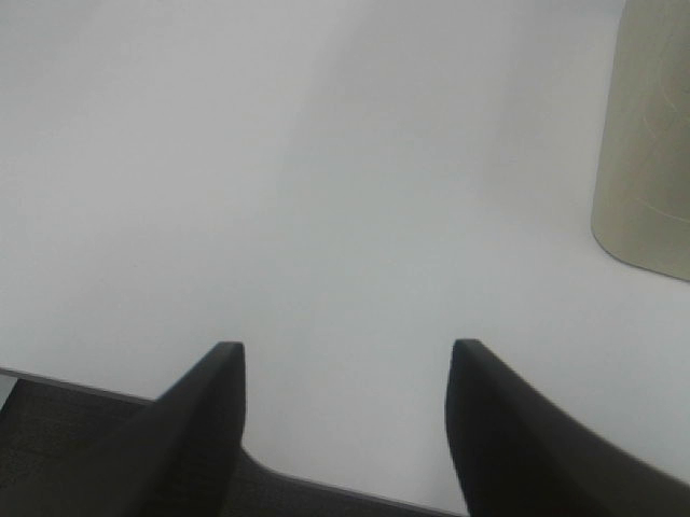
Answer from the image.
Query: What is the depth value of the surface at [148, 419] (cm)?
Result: 8.4 centimetres, roughly.
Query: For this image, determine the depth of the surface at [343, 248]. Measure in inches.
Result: That's 15.4 inches.
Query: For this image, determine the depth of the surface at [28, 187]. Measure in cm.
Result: The surface at [28, 187] sits about 41.8 centimetres away.
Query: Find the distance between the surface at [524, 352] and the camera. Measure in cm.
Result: That's 34.9 centimetres.
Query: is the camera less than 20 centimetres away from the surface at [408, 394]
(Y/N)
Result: N
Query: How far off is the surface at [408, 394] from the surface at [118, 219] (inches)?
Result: ~9.6 inches
